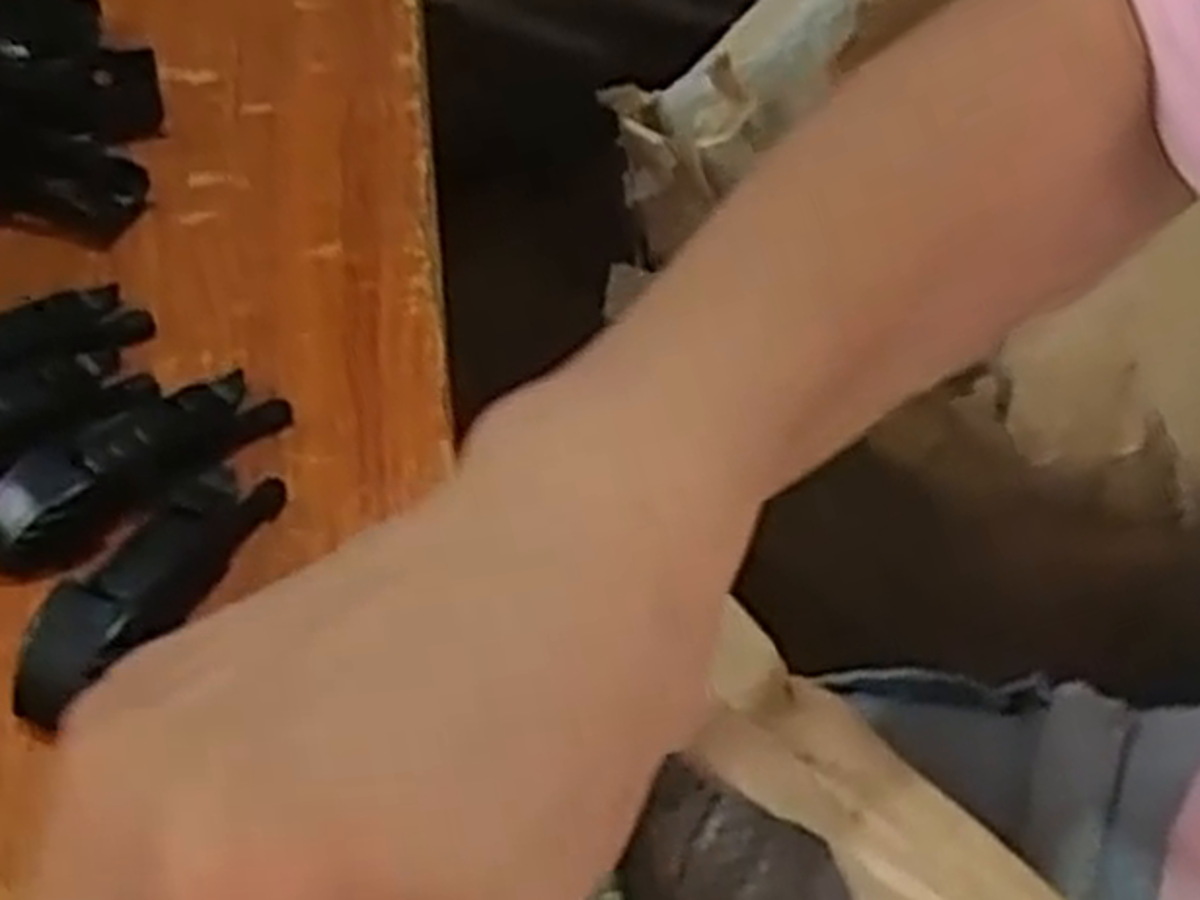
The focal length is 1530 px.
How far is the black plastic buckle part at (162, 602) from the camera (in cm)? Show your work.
Edges: (13, 707), (283, 480)
Physical size: about 7.2 cm
Apparent size = sqrt((283 - 13)^2 + (707 - 480)^2) = 353 px
Distance = focal length * physical size / apparent size = 1530 * 7.2 / 353 = 31.2 cm
